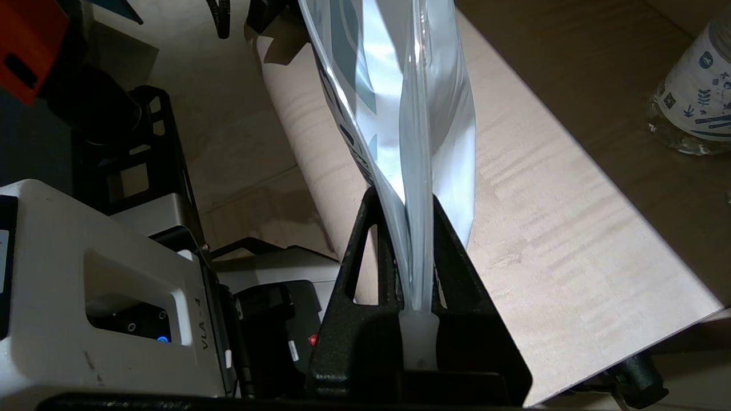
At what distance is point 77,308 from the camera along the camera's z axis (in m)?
0.243

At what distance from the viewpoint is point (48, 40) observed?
41.0cm

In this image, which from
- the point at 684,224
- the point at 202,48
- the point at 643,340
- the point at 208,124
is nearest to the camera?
the point at 643,340

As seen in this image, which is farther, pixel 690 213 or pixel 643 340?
pixel 690 213

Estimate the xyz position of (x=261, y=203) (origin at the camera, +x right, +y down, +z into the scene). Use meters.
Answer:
(-0.347, -0.003, 1.225)

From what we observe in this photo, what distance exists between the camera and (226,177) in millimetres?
1295

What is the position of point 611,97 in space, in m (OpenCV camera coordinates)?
(0.207, -0.090, 0.307)

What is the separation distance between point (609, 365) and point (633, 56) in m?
0.263

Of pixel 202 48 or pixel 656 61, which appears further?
pixel 202 48

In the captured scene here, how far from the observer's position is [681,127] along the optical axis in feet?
0.841

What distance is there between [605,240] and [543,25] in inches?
8.56

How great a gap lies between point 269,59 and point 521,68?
253 mm

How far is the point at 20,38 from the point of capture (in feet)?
1.282

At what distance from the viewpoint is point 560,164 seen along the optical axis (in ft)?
0.943

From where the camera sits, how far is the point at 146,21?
1.787m

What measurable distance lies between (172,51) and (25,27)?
1.452m

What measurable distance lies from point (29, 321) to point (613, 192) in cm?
38.6

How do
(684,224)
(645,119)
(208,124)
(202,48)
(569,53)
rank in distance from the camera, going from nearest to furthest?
1. (684,224)
2. (645,119)
3. (569,53)
4. (208,124)
5. (202,48)

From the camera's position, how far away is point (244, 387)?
19.45 inches

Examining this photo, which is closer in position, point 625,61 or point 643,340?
point 643,340

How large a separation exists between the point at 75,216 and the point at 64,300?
7.1cm

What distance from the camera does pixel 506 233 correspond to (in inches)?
10.63

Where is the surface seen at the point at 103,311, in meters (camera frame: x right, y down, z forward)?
(-0.312, 0.128, 0.435)
